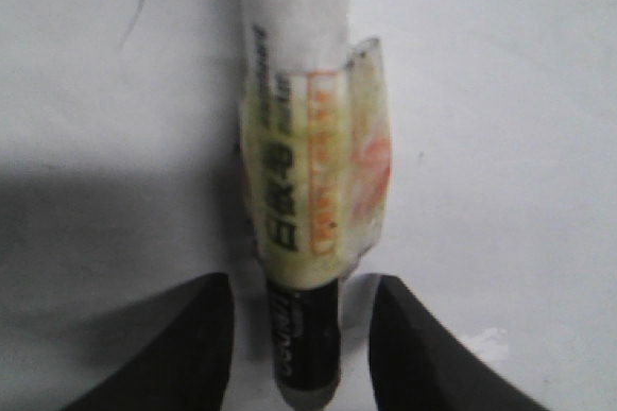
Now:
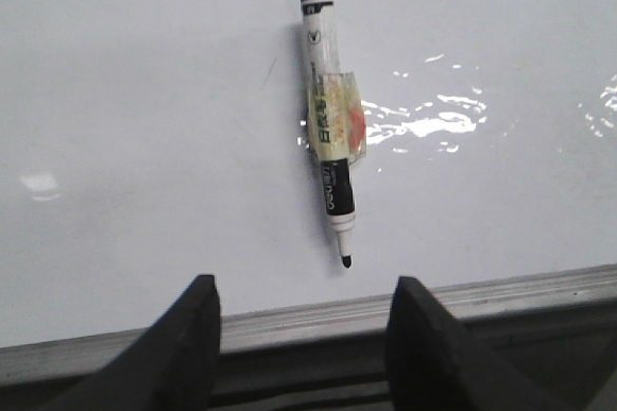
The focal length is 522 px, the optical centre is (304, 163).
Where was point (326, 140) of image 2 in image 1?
[287, 244]
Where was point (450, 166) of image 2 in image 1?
[555, 247]
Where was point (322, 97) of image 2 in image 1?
[283, 137]
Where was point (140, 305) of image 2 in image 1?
out of view
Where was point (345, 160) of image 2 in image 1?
[332, 285]
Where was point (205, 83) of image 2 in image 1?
out of view
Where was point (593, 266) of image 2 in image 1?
out of view
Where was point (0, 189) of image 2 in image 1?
out of view
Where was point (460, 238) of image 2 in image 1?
[533, 367]
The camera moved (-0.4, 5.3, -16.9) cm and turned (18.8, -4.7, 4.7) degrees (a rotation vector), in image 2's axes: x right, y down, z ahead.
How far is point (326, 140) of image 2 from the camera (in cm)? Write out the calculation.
Same point in image 1: (287, 244)
Lens distortion: small
With the camera's turn undone = (287, 244) rotated by (-18.8, 4.7, -4.7) degrees = (346, 436)
Shift in y = 436 - 140 = 296 px
Pixels from centre = 436 - 163 = 273 px
Depth = (focal length × move down - pixels from centre × move ahead) / shift = (522 × 5.3 - 273 × (-16.9)) / 296 = (2766.6 - (-4613.7)) / 296 = 7380.3 / 296 = 24.9 cm
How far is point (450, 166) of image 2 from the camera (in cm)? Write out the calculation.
Same point in image 1: (555, 247)
Lens distortion: small
With the camera's turn undone = (555, 247) rotated by (-18.8, 4.7, -4.7) degrees = (658, 421)
Shift in y = 421 - 166 = 255 px
Pixels from centre = 421 - 163 = 258 px
Depth = (focal length × move down - pixels from centre × move ahead) / shift = (522 × 5.3 - 258 × (-16.9)) / 255 = (2766.6 - (-4360.2)) / 255 = 7126.8 / 255 = 27.9 cm
